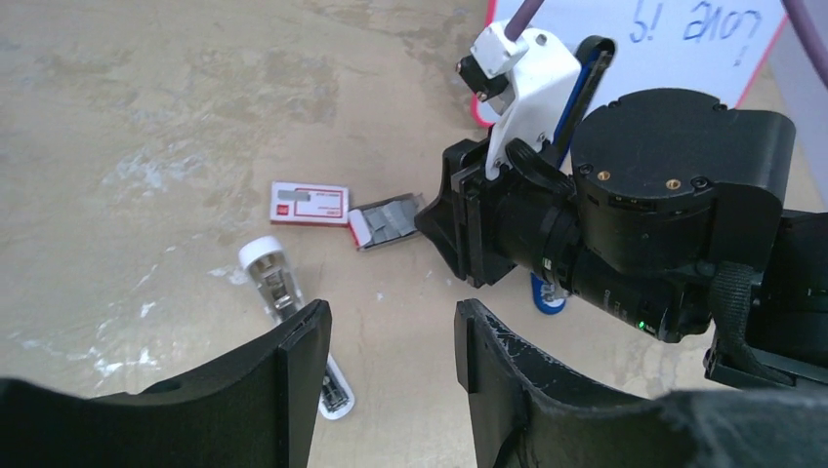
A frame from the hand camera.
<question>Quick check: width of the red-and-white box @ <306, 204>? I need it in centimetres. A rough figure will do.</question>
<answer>about 4 centimetres</answer>
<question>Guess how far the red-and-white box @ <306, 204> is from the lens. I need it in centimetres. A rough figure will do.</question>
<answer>about 38 centimetres</answer>
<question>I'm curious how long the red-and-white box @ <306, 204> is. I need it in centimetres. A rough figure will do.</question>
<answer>about 7 centimetres</answer>
